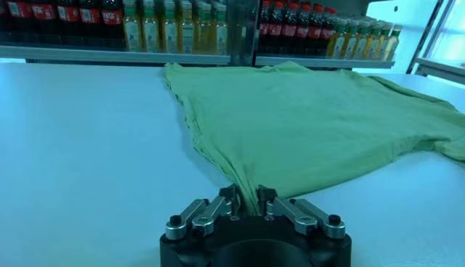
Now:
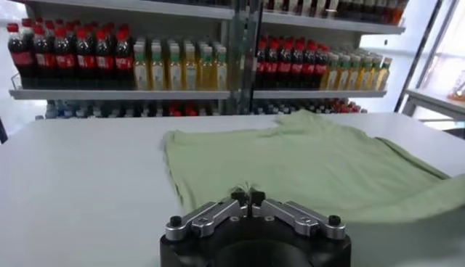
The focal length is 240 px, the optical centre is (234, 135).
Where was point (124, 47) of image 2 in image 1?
[112, 0]
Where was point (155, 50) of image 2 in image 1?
[148, 5]
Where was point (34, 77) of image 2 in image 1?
[9, 31]
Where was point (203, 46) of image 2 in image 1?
[200, 3]
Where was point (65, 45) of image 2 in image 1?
out of view
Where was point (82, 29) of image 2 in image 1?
out of view
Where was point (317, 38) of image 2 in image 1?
[323, 3]
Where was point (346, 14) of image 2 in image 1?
out of view
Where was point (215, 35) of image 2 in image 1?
out of view
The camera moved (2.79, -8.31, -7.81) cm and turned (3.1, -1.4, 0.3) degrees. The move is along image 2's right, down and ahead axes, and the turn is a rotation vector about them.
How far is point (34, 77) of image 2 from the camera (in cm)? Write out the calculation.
In image 1: (9, 31)
Lens distortion: small
Without the rotation = (9, 31) rotated by (-3.1, 1.4, -0.3) degrees = (24, 49)
Shift in y = 49 − 77 = -28 px
Pixels from centre = 49 − 135 = -86 px
Depth = (focal length × move down − pixels from centre × move ahead) ÷ shift = (240 × (-8.31) − (-86) × (-7.81)) ÷ (-28) = (-1994.4 − 671.66) ÷ (-28) = -2666.06 ÷ (-28) = 95.2 cm
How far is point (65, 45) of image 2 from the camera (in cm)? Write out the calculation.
In image 1: out of view, so can't triangulate
Depth by eye ≈ 91.4 cm
